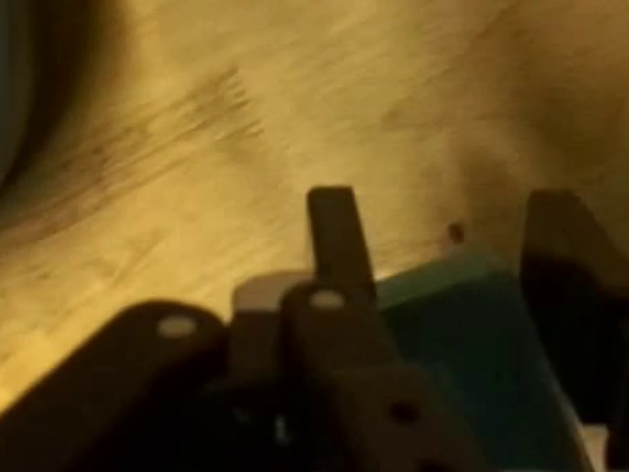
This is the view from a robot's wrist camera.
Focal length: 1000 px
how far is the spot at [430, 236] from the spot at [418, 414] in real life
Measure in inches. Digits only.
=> 7.8
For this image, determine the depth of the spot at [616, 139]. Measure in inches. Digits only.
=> 10.9
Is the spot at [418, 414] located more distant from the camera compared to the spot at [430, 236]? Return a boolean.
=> false
